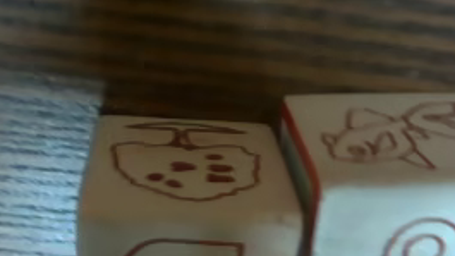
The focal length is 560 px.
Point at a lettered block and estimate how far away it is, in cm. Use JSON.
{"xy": [188, 231], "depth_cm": 7.1}
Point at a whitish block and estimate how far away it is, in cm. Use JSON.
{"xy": [431, 195], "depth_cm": 7.0}
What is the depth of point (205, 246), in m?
0.07
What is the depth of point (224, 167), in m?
0.08
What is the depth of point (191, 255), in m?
0.07
